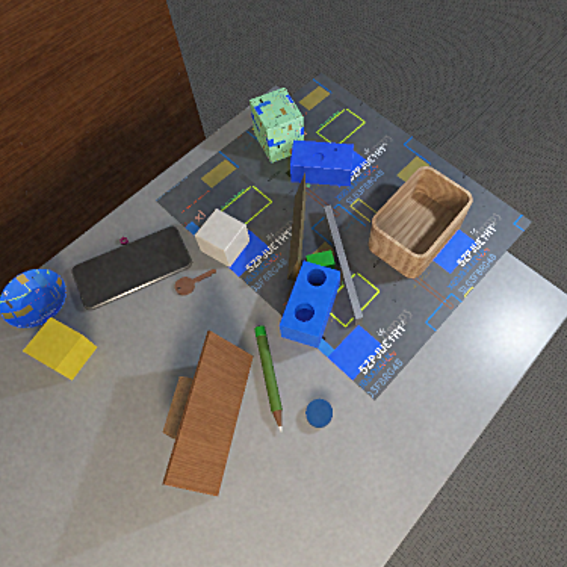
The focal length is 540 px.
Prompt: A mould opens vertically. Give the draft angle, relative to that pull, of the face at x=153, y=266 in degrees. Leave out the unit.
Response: 90

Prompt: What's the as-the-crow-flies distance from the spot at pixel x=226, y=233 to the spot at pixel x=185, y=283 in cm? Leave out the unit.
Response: 9

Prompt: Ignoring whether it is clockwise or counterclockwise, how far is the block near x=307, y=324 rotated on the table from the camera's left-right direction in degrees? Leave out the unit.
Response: 70

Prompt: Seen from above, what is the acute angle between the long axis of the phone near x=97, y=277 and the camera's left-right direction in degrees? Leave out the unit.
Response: 26

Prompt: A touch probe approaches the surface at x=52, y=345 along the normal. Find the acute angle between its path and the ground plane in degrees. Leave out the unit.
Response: 90

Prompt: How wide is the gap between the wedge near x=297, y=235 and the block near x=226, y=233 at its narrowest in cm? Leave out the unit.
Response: 6

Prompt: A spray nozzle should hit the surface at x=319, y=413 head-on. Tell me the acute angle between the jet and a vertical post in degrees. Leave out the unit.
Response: 0

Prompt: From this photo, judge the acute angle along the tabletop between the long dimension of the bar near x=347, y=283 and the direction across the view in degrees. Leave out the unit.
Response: 78

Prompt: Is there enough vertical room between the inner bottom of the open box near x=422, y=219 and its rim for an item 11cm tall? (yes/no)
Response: no

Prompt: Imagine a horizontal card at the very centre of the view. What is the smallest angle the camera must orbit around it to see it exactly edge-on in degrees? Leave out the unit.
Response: 66

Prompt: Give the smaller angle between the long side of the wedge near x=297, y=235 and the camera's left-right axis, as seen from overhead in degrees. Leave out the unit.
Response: 85

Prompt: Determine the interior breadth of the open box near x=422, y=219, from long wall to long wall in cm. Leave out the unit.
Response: 8

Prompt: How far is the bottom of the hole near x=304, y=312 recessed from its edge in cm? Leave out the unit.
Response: 2

